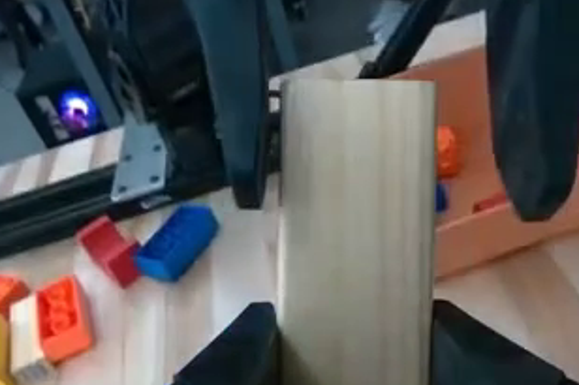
(1) I'm curious, is the orange block at (64, 323) narrower than 2.8 cm?
(a) No
(b) Yes
Solution: (a)
(2) To reach the orange plastic tray at (482, 233), does the orange block at (64, 323) need to go left or right, judging by the image?
(a) left
(b) right
Solution: (b)
(3) If the robot picked up the small cube-like yellow plastic block at (31, 369) and carried it over to the orange plastic tray at (482, 233), would it move up or down in the image?
(a) up
(b) down
Solution: (a)
